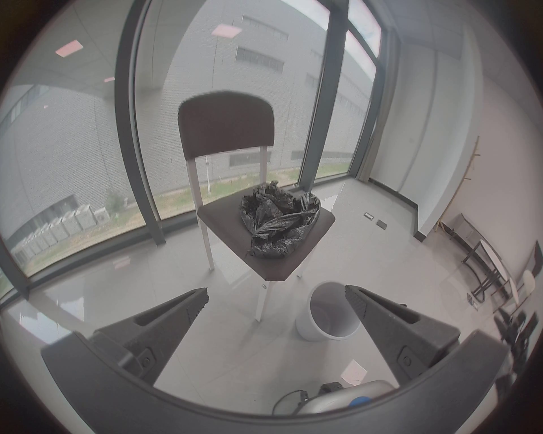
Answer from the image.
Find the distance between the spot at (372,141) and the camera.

1991 mm.

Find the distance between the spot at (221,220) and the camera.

418 mm.

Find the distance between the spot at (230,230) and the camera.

388 mm.

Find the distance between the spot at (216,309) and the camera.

585 mm.

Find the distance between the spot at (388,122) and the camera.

1810 mm.

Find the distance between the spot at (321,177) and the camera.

1929 mm.

